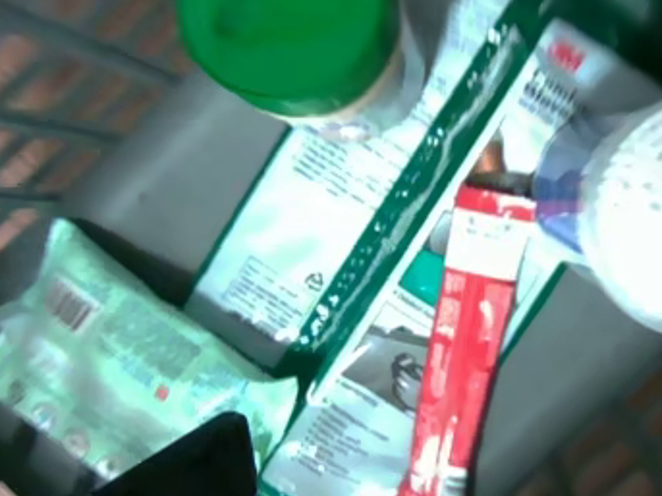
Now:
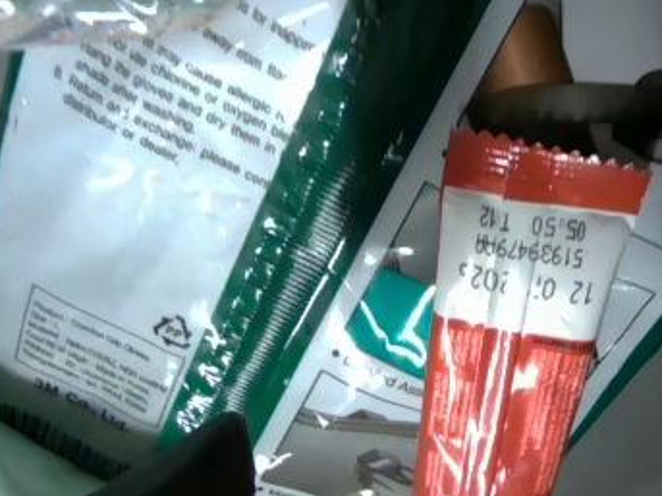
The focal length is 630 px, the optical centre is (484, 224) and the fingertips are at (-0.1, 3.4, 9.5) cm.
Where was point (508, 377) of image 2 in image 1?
[476, 299]
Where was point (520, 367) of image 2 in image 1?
[481, 294]
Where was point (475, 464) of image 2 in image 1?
[457, 348]
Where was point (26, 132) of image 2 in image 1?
[272, 181]
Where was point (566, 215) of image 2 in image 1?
[504, 222]
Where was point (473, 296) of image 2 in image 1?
[463, 257]
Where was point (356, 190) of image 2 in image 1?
[415, 212]
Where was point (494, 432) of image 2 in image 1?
[468, 329]
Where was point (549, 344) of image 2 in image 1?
[495, 282]
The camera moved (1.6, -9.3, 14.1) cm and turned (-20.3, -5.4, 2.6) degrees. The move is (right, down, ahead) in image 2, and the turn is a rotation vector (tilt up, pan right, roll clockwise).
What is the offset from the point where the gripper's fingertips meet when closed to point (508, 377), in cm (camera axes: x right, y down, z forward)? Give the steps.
In image 1: (476, 299)
Lens distortion: small
Corrected for the turn = (476, 299) rotated by (20.3, 5.4, -2.6) degrees = (535, 71)
Shift in y = 71 - 377 = -306 px
Pixels from centre = 71 - 224 = -153 px
Depth = (focal length · move down - pixels from centre · move ahead) / shift = (630 · (-9.3) - (-153) · 14.1) / (-306) = (-5859 - (-2157.3)) / (-306) = -3701.7 / (-306) = 12.1 cm
Right of the camera = (x - centre x) · depth / focal length = (508 - 484) · 12.1 / 630 = 0.5 cm
Down from the camera = (y - centre y) · depth / focal length = (377 - 224) · 12.1 / 630 = 2.9 cm
From the fingertips = (right, down, depth) - fingertips = (0.5, 2.9, 12.1) - (-0.1, 3.4, 9.5) = (0.6, -0.5, 2.6) cm
Is that point where the fingertips would close? no
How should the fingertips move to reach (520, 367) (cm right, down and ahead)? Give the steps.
In image 1: (481, 294)
Lens distortion: small
Corrected for the turn = (481, 294) rotated by (20.3, 5.4, -2.6) degrees = (540, 66)
Shift in y = 66 - 367 = -301 px
Pixels from centre = 66 - 224 = -158 px
Depth = (focal length · move down - pixels from centre · move ahead) / shift = (630 · (-9.3) - (-158) · 14.1) / (-301) = (-5859 - (-2227.8)) / (-301) = -3631.2 / (-301) = 12.1 cm
Right of the camera = (x - centre x) · depth / focal length = (520 - 484) · 12.1 / 630 = 0.7 cm
Down from the camera = (y - centre y) · depth / focal length = (367 - 224) · 12.1 / 630 = 2.7 cm
From the fingertips = (right, down, depth) - fingertips = (0.7, 2.7, 12.1) - (-0.1, 3.4, 9.5) = (0.8, -0.7, 2.6) cm
Is that point where the fingertips would close? no
